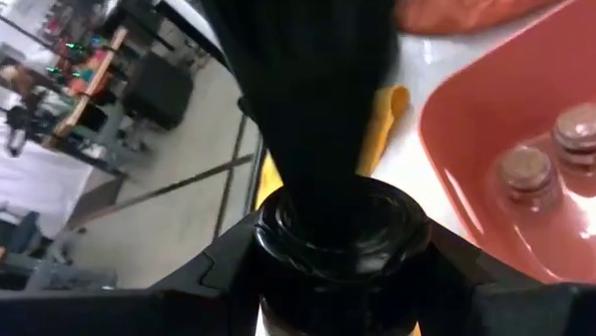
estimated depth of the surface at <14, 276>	2506 mm
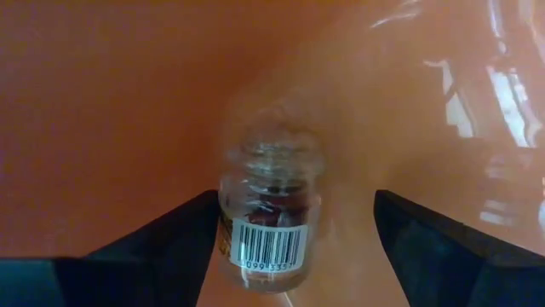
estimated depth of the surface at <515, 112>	106 mm
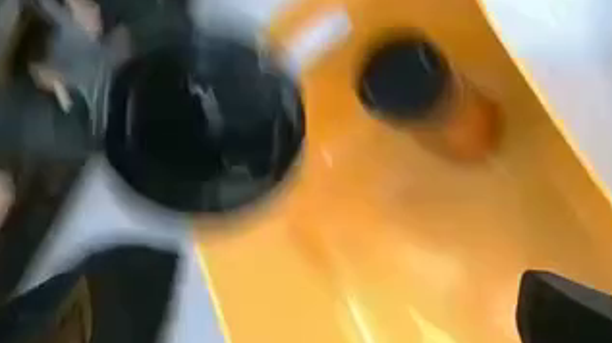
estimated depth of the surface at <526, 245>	360 mm
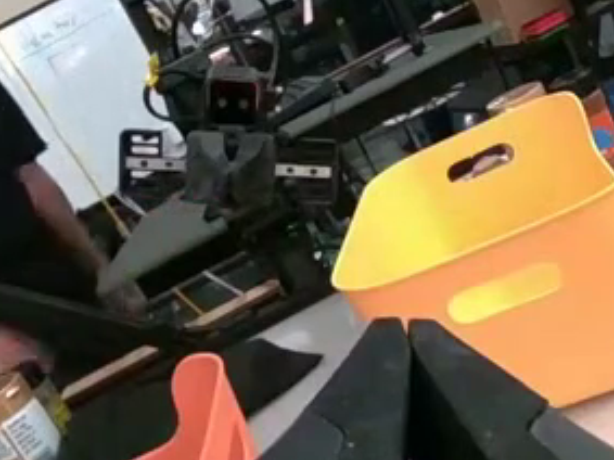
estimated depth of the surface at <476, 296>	381 mm
